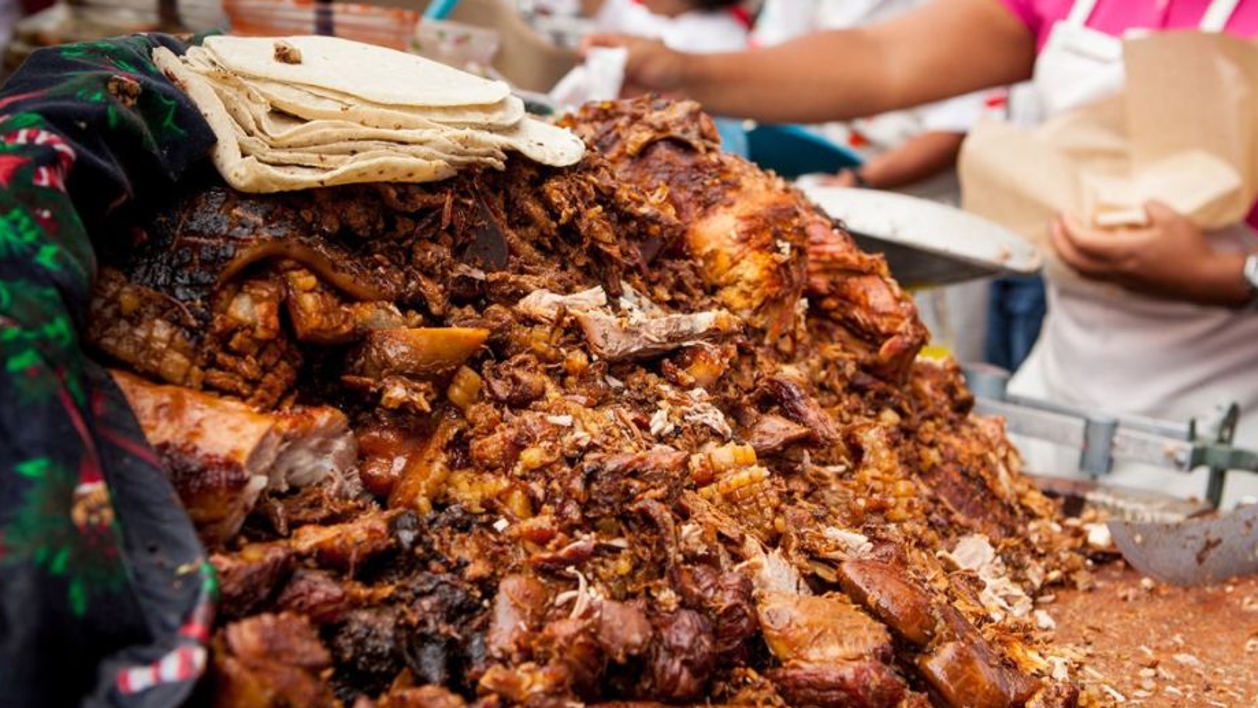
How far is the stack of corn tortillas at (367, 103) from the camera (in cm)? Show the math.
Endpoints: (155, 49), (582, 157)
Physical size ≈ 25.2 cm
Size in the image = sqrt((582 - 155)^2 + (157 - 49)^2) = 440 px
Focal length ≈ 1540 px
Distance from the camera = focal length * physical size / size in the image = 1540 * 25.2 / 440 = 88.2 cm
